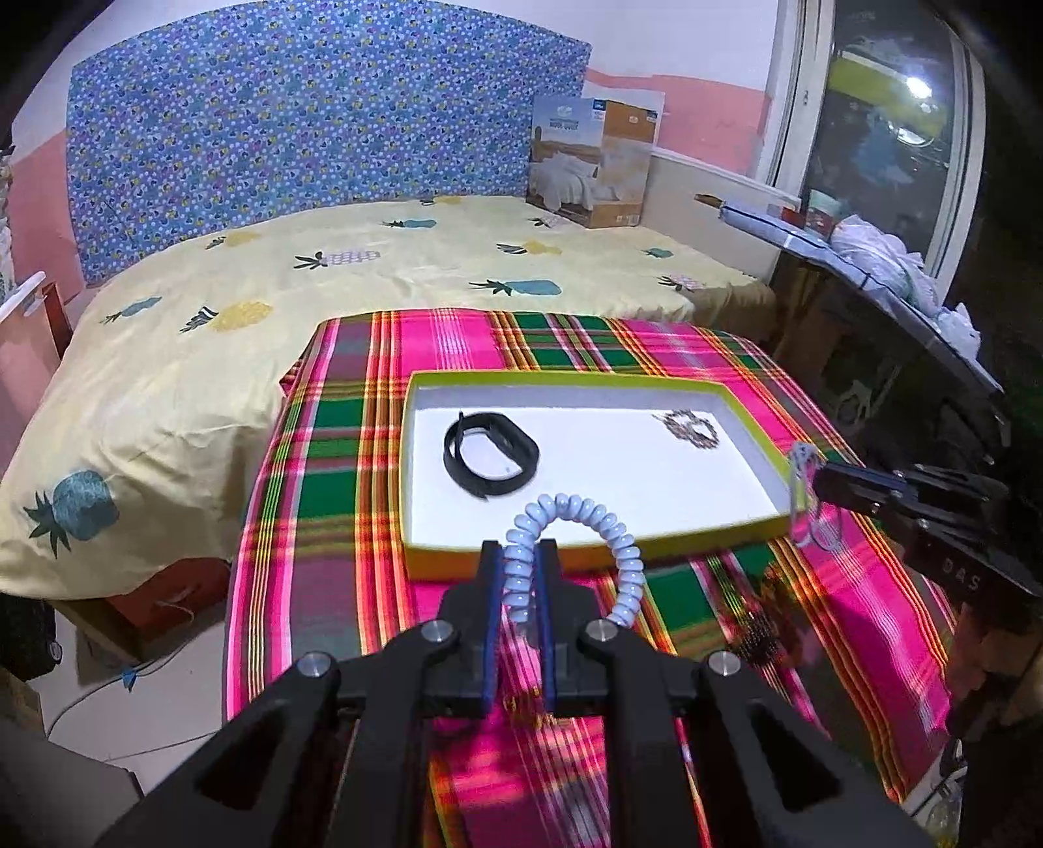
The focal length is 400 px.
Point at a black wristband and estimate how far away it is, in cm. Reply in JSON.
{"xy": [505, 434], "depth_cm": 27.2}
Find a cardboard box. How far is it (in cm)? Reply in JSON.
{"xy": [592, 148], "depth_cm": 109.8}
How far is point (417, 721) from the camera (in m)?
0.05
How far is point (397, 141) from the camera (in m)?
1.03
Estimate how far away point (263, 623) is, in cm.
16.1
